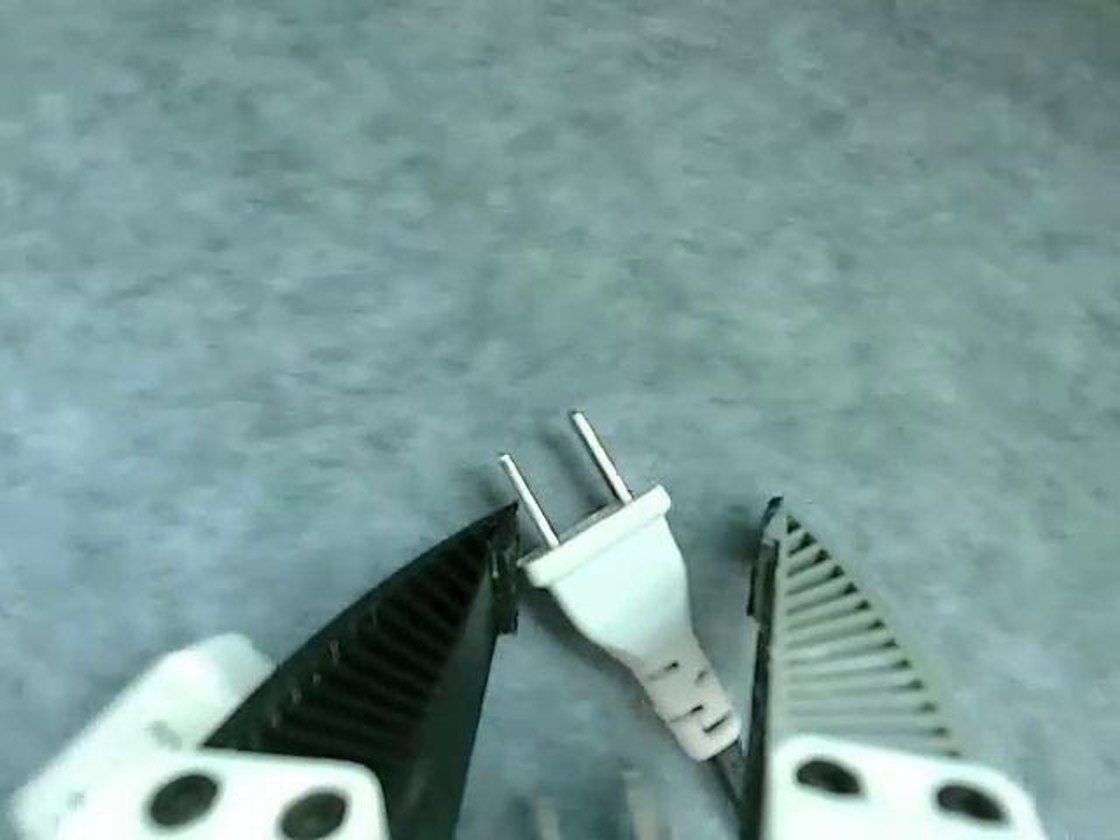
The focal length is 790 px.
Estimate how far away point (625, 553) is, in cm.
11.6
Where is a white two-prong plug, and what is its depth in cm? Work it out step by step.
Pixel: (618, 588)
Endpoints: (561, 610), (687, 571)
Span in the image = √((687 - 561)² + (610 - 571)²) = 132 px
Actual span ≈ 2.0 cm
Depth = focal length × actual span / span in the image = 790 × 2.0 / 132 = 12.0 cm
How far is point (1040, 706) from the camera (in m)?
0.13
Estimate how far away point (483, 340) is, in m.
0.13
